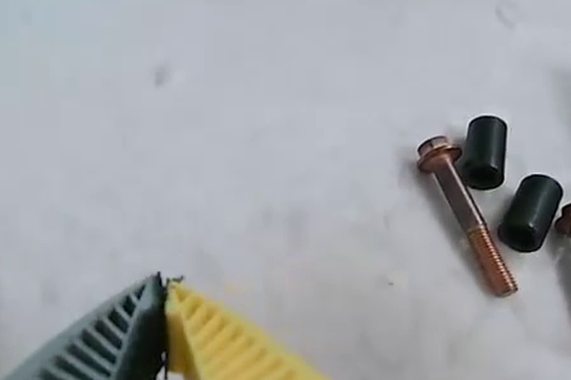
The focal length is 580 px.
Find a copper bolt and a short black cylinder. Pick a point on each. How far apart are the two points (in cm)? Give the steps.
Copper bolt: pixel (438, 152), depth ~ 25.7 cm
Short black cylinder: pixel (526, 223), depth ~ 23.5 cm
Offset across the image ~ 4.0 cm
Depth offset = 25.7 - 23.5 = 2.2 cm
Straight-line distance = sqrt(offset across the image**2 + depth offset**2) = sqrt(4.0**2 + 2.2**2) = 4.6 cm
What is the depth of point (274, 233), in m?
0.239
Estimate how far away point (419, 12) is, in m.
0.331
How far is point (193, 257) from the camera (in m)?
0.232
